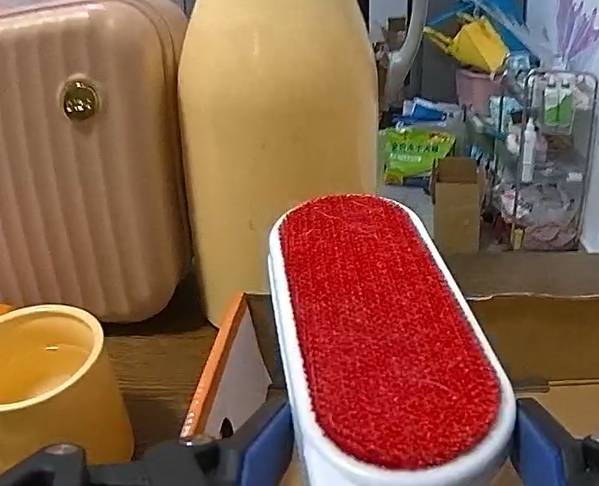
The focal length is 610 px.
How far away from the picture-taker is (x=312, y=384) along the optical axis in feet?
0.449

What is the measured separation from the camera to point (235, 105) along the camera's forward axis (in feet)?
1.205

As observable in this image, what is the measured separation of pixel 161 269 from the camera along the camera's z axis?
421 millimetres

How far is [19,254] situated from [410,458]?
37.5 centimetres

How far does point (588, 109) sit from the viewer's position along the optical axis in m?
1.759

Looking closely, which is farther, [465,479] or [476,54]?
[476,54]

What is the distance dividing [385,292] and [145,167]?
0.262 m

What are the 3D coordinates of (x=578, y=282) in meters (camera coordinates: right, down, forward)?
(0.228, 0.032, 0.467)

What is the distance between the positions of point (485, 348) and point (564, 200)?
2.000m

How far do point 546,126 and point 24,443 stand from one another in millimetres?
1773

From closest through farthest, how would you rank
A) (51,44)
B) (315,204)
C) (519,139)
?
(315,204), (51,44), (519,139)

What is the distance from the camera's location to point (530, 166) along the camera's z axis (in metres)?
1.886

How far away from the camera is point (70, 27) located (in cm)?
34.6

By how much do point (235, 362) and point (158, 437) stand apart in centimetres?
7.7

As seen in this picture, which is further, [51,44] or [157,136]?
[157,136]

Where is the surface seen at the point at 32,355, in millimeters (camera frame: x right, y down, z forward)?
(-162, 64, 339)

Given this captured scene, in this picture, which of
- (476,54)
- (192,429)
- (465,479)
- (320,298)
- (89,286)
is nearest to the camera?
(465,479)

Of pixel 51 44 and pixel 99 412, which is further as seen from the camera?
pixel 51 44

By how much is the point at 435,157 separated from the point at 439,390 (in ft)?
7.968

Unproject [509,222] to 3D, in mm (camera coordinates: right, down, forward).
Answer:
(722, -72, 2033)

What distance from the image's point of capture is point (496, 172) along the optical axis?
83.46 inches

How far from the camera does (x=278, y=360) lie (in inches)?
14.54

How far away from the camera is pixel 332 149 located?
0.388 m
